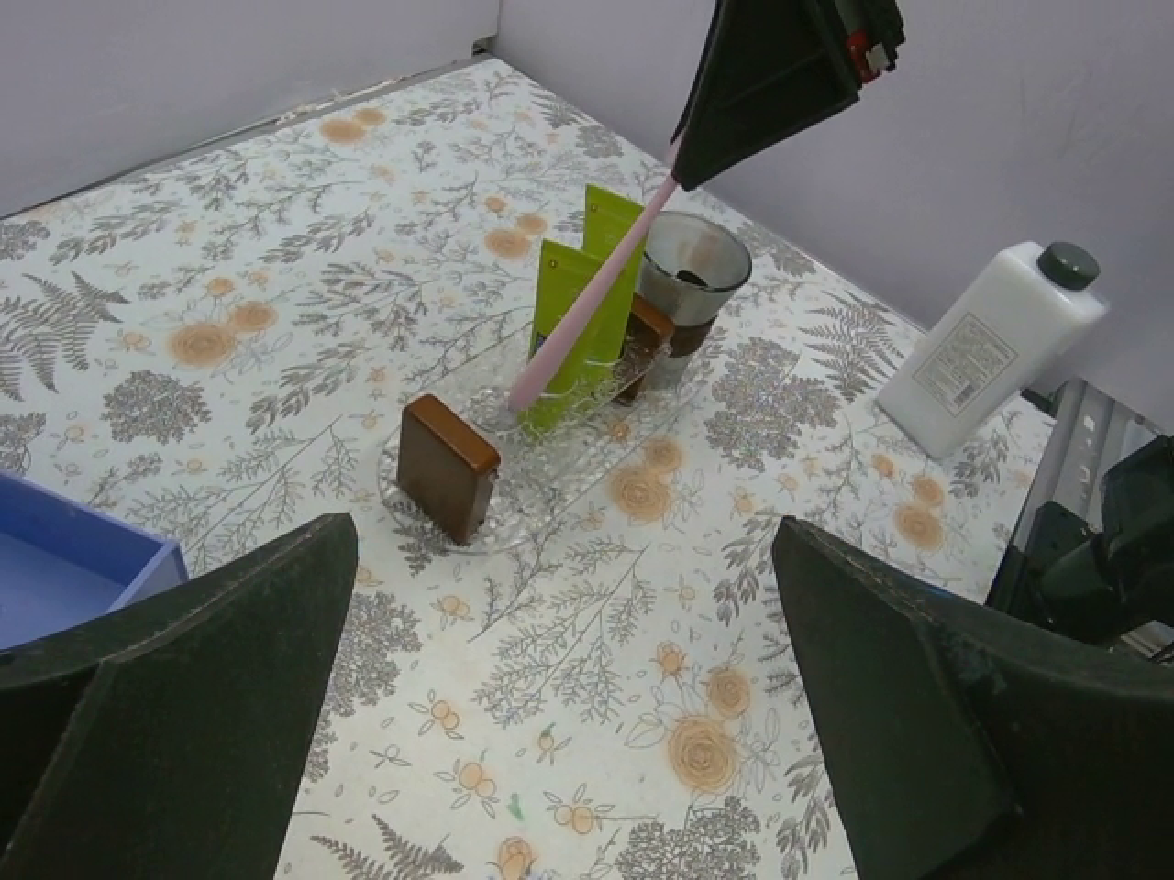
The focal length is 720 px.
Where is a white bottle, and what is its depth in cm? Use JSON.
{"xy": [1024, 310], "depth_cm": 48.6}
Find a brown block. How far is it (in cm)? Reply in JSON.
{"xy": [450, 462], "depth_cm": 39.0}
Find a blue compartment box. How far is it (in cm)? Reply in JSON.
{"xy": [76, 563], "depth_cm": 37.4}
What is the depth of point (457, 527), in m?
0.426
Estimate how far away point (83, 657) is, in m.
0.074
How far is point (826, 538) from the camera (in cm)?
12.6
